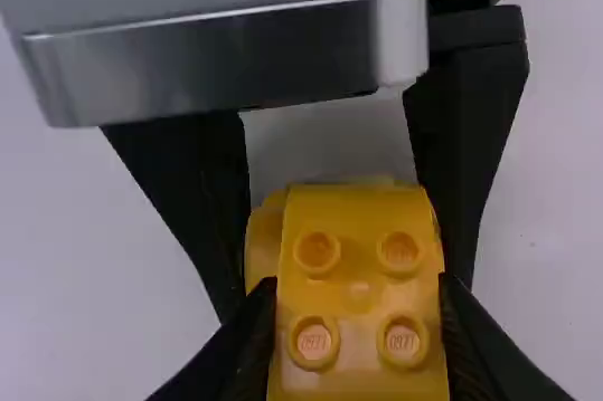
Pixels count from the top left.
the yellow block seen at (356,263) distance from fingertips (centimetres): 1.1
